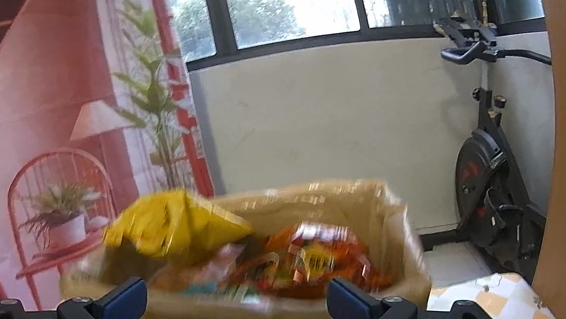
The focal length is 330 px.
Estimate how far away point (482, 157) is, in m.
0.997
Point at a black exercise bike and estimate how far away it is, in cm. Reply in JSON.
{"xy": [501, 221], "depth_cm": 66.2}
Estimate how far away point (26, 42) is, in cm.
83.2
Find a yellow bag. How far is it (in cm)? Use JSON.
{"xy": [172, 225], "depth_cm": 28.7}
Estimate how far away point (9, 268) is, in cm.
85.6
